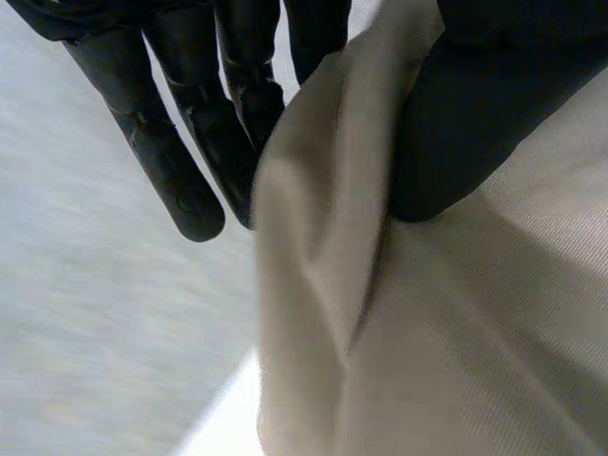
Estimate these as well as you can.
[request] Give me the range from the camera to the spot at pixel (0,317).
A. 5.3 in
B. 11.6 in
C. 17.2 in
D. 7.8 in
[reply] C
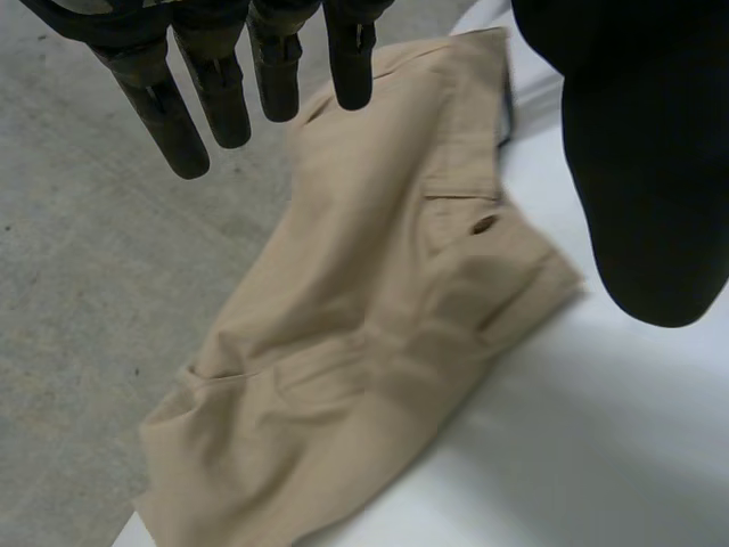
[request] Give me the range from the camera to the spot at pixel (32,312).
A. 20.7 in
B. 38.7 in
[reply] A
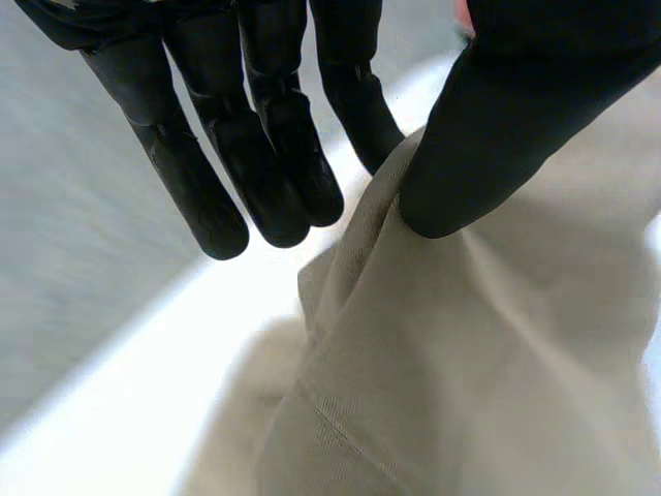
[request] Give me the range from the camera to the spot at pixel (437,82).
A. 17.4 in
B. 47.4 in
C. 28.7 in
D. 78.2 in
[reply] C
